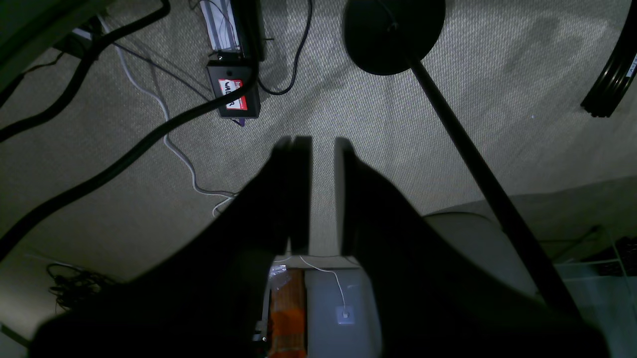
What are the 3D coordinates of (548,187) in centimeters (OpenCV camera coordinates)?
(85.8, 3.1, 101.1)

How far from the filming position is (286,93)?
692 millimetres

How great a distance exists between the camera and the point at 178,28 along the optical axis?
571 millimetres

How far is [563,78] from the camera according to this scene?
68.1 centimetres

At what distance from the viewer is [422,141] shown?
0.834 meters

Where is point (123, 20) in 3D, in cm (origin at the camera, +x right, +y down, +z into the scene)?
(-40.3, -32.8, 55.5)

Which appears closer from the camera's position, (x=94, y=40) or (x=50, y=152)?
(x=94, y=40)

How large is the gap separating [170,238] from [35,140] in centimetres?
56.4

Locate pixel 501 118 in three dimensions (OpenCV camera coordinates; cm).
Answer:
(51.5, -17.3, 76.7)

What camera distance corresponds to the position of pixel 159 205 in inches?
39.48

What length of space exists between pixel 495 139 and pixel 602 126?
0.312 m

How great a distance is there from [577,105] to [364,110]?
0.592 meters

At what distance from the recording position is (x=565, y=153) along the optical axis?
88.0 centimetres

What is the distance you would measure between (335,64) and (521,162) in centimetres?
72.1

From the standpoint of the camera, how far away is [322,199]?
1013 mm

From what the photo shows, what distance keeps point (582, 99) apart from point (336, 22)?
70.6 cm

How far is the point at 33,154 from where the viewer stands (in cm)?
81.9

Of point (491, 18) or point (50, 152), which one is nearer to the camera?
point (491, 18)

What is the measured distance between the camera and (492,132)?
0.806 metres

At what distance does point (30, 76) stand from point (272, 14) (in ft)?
1.999
